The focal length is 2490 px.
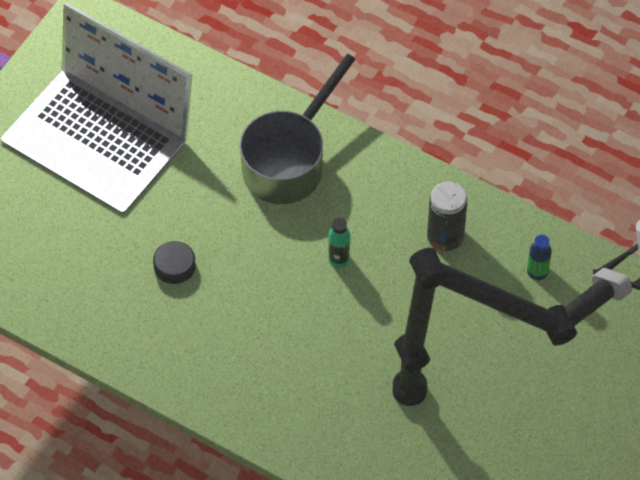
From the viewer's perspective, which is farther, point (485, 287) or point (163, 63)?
point (163, 63)

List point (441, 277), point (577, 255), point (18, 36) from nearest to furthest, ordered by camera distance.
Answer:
point (441, 277)
point (577, 255)
point (18, 36)

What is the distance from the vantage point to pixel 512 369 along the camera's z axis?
16.015 ft

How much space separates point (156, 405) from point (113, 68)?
74.7 centimetres

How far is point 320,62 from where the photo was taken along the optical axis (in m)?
6.347

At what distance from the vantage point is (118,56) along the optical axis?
200.88 inches

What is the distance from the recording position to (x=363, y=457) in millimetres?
4779

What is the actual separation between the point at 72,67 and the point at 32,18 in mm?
1241

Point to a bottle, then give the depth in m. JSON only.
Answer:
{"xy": [539, 258], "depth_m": 4.922}

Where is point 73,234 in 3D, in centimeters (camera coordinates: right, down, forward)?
(-50.0, -1.1, 504.7)

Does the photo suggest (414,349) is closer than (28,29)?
Yes

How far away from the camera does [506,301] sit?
178.46 inches

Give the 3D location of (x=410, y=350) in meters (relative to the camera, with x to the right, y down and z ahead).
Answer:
(0.170, 0.208, 4.681)

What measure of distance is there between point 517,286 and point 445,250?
163 millimetres

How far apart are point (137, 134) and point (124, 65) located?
15.1cm

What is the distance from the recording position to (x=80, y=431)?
227.73 inches

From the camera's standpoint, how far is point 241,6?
6.442m

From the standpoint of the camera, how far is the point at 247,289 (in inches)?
196.00
